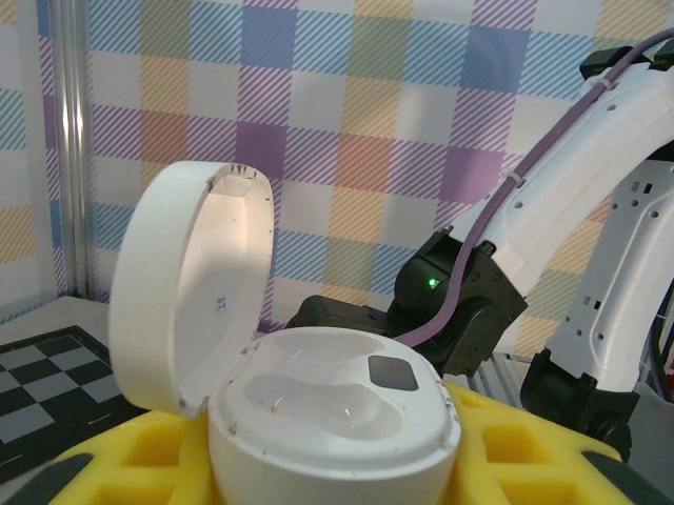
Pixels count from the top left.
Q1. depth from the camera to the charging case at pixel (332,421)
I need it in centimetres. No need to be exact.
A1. approx. 6 centimetres

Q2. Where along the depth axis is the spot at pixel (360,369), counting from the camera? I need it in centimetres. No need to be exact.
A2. approx. 8 centimetres

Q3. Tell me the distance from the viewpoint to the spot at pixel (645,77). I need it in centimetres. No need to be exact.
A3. approx. 28 centimetres

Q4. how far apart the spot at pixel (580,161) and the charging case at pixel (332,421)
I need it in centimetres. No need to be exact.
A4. approx. 29 centimetres

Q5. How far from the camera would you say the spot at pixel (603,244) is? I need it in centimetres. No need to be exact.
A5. approx. 36 centimetres

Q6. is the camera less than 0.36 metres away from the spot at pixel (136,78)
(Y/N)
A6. N

